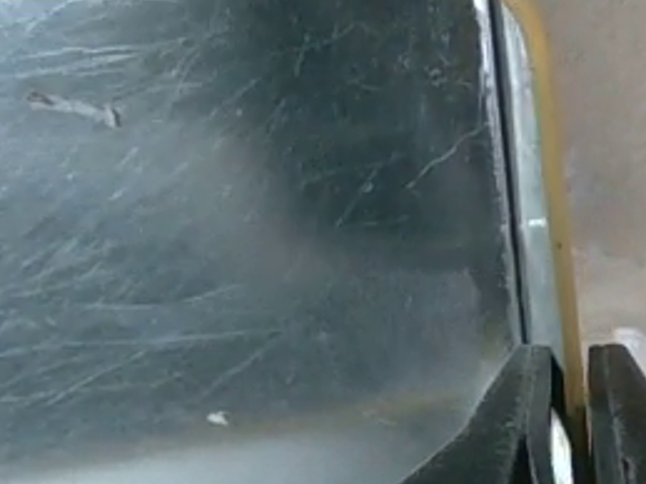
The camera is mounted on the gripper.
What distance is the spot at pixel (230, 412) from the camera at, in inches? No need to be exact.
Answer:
7
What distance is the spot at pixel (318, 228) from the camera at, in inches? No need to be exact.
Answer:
6
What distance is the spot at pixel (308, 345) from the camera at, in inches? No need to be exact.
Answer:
7
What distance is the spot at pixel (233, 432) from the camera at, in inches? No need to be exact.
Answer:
7
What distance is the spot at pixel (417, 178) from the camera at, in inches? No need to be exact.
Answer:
6
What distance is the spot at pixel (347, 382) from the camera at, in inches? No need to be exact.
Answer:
7
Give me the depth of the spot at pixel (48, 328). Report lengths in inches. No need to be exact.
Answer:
7
